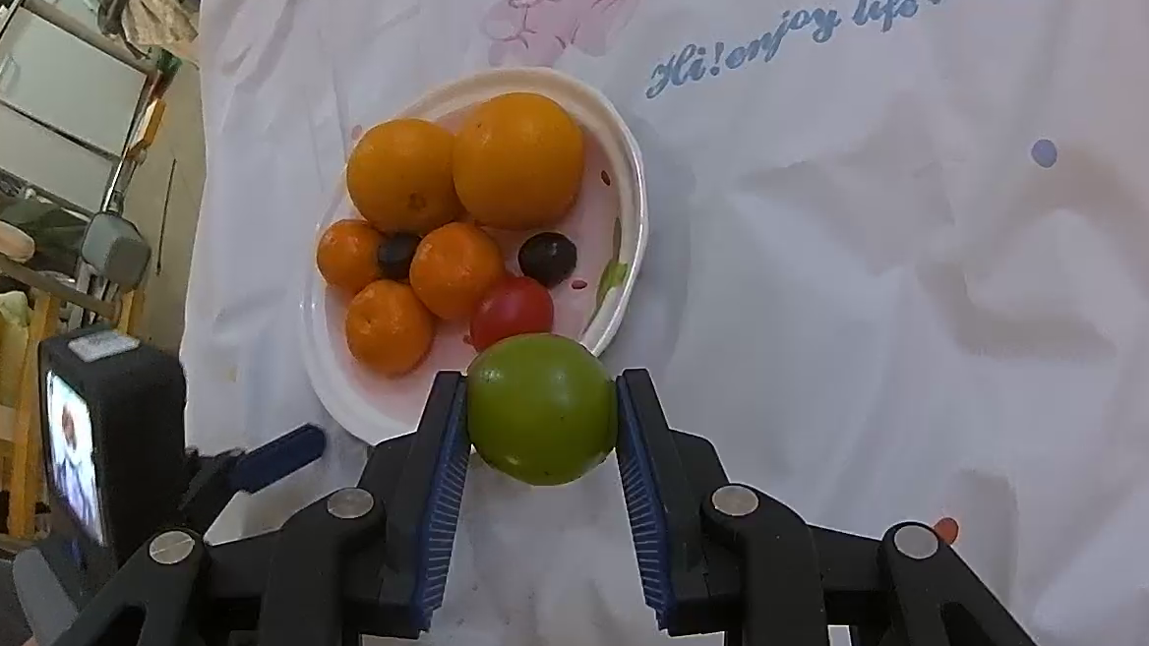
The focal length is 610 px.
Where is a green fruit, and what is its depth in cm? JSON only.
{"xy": [542, 399], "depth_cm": 10.9}
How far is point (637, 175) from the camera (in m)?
0.244
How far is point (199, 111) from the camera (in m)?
1.837
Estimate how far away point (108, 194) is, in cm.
199.2
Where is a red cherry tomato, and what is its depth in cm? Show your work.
Position in the image: (514, 307)
Endpoints: (471, 320), (551, 298)
Span in the image = √((551 − 471)² + (320 − 298)²) = 83 px
Physical span ≈ 3.5 cm
Depth = focal length × physical span ÷ span in the image = 610 × 3.5 ÷ 83 = 25.7 cm
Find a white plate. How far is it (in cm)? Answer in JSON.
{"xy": [378, 408], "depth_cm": 27.1}
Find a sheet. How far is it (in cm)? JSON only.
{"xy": [979, 58], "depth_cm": 19.1}
